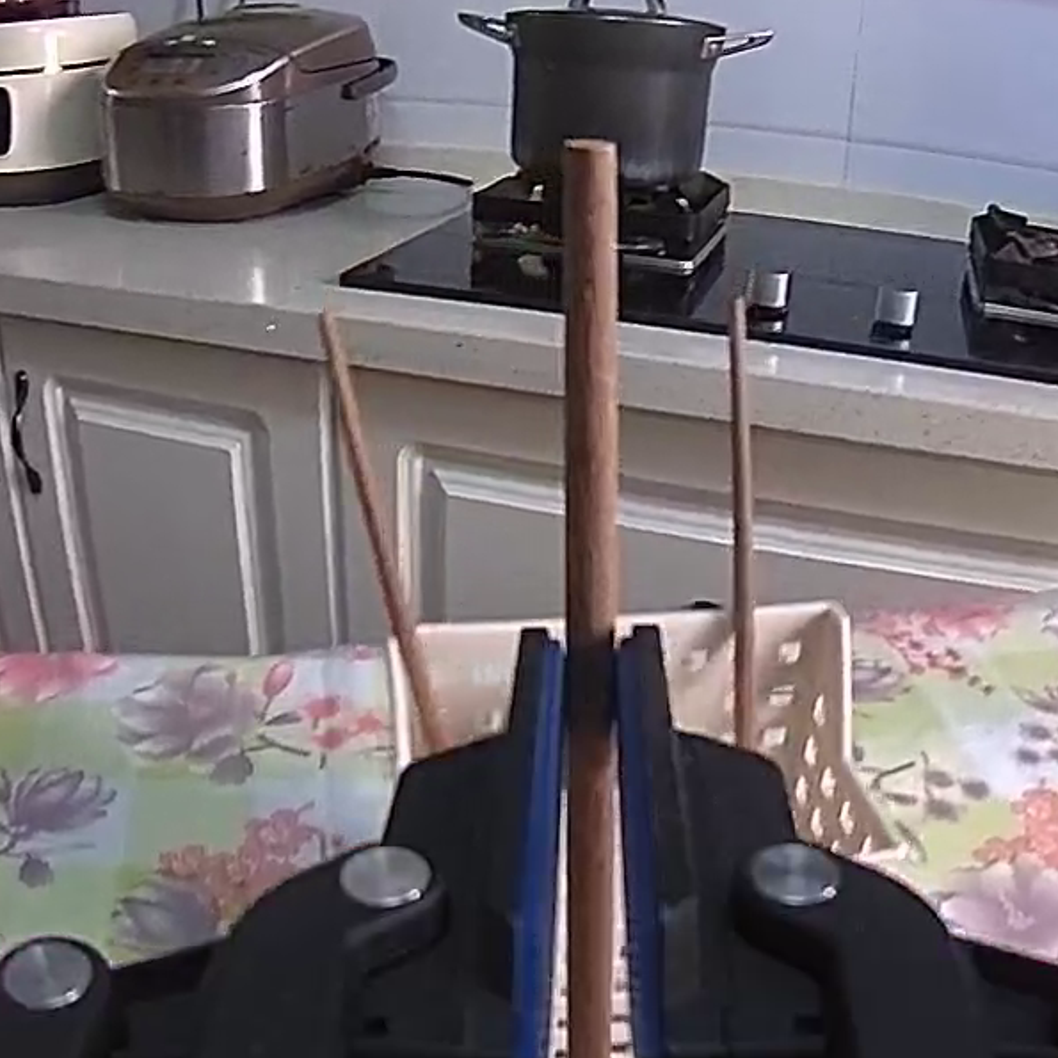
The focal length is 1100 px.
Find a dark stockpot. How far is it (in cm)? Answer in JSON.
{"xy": [630, 79], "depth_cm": 94.3}
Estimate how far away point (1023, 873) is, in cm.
42.7
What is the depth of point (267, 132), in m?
1.083
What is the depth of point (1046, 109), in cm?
117.5
